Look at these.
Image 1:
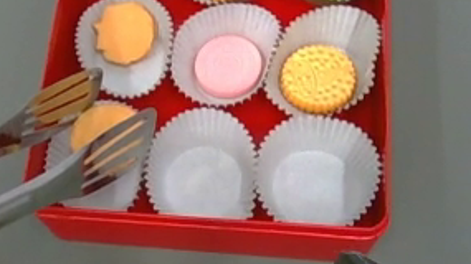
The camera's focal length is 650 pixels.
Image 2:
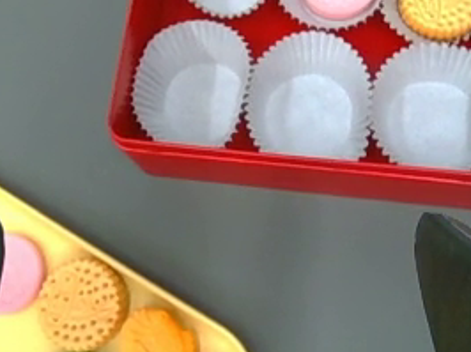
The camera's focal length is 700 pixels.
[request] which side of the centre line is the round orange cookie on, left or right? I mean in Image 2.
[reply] Left.
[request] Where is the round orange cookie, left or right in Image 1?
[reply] Right.
